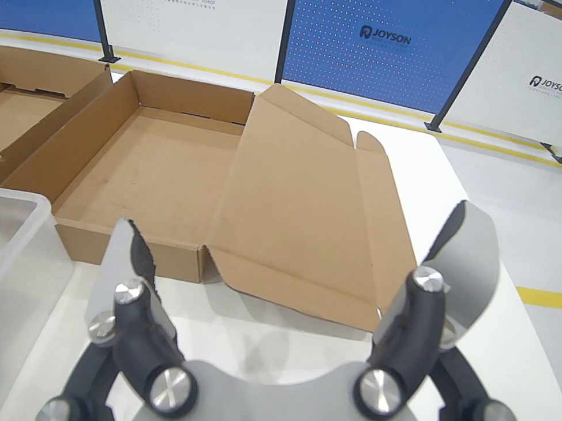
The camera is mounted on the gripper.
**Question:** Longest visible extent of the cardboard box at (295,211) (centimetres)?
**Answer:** 48 cm

